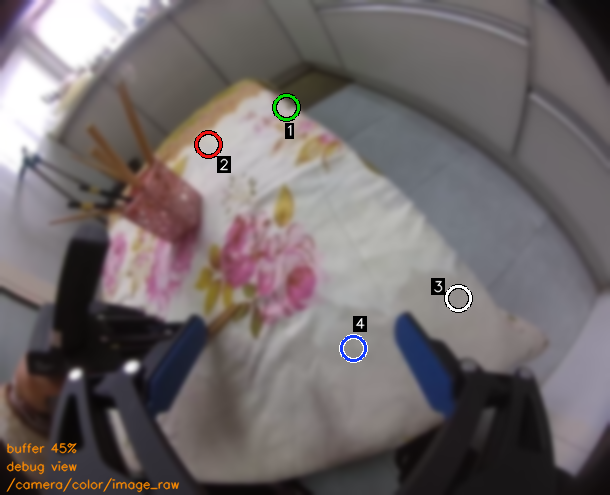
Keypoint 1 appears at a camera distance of 352 millimeters.
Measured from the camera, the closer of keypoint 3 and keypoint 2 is keypoint 3.
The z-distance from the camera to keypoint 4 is 163 millimeters.
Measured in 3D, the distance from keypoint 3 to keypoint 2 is 484 millimeters.
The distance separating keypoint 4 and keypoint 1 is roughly 379 millimeters.
